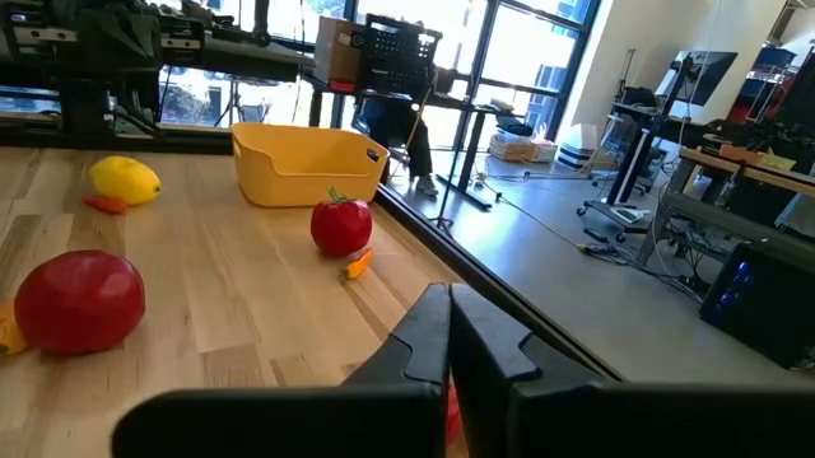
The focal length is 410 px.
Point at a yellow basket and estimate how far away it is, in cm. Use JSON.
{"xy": [296, 160], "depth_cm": 64.7}
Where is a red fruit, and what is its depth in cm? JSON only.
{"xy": [80, 294], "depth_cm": 25.0}
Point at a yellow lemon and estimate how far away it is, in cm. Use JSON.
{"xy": [122, 178], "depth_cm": 44.9}
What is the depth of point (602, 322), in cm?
218.7
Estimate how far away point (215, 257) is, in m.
0.41
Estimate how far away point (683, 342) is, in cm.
215.2
